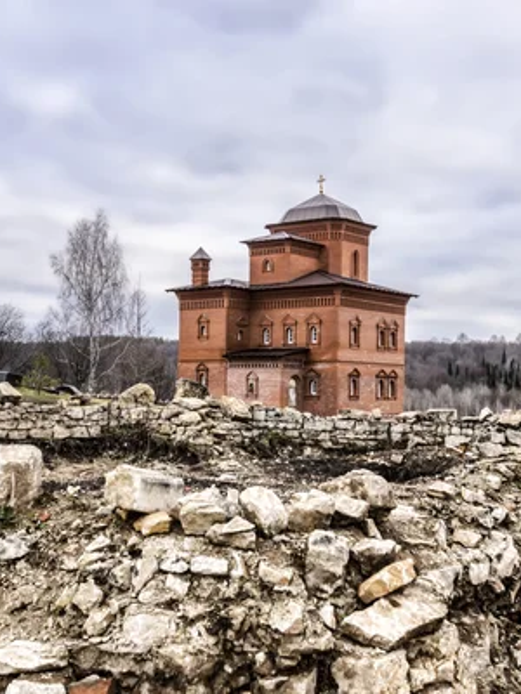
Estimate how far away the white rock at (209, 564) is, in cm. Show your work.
Opposite edges: (189, 564), (229, 567)
Physical span ≈ 25.5 cm
Span in the image = √((229 − 189)² + (567 − 564)²) = 40 px
Focal length ≈ 690 px
Distance from the camera = focal length × physical span ÷ span in the image = 690 × 25.5 ÷ 40 = 439.9 cm
